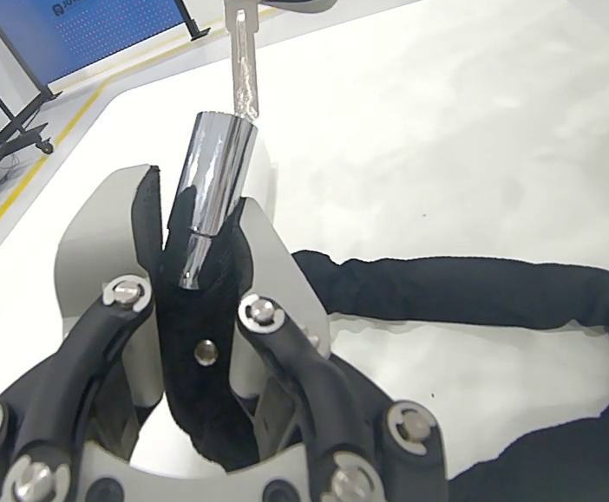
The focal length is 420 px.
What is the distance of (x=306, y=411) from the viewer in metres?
0.076

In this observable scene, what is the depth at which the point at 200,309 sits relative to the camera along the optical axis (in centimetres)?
10.9

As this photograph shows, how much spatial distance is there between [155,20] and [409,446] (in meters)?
3.395

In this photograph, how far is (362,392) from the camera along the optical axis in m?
0.087

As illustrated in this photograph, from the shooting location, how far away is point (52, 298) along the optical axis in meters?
0.266

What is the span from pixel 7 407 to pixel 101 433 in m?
0.017

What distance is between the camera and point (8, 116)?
2.605 m

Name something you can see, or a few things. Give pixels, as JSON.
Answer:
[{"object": "key", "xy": [243, 62]}]

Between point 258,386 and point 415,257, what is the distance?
0.575 feet

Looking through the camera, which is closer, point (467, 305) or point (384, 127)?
point (467, 305)

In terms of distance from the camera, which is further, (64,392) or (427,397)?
(427,397)

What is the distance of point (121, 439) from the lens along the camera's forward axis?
0.081 metres

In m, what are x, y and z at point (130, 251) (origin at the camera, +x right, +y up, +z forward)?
(-0.041, -0.001, 0.095)

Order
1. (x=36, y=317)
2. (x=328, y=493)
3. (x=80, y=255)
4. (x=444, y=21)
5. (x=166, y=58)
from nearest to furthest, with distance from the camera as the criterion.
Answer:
(x=328, y=493) < (x=80, y=255) < (x=36, y=317) < (x=444, y=21) < (x=166, y=58)

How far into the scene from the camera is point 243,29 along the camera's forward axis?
122 mm

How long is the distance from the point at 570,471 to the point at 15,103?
3.796 metres

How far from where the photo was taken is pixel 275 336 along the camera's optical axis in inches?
3.43

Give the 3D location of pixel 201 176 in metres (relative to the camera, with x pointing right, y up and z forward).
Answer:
(-0.028, 0.021, 0.113)
